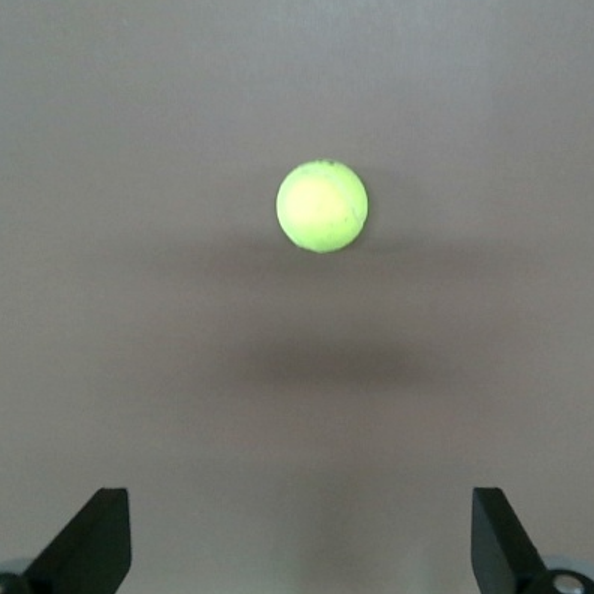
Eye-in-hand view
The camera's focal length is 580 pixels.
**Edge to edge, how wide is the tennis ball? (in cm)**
roughly 6.6 centimetres

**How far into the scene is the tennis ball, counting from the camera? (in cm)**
roughly 39.8 centimetres

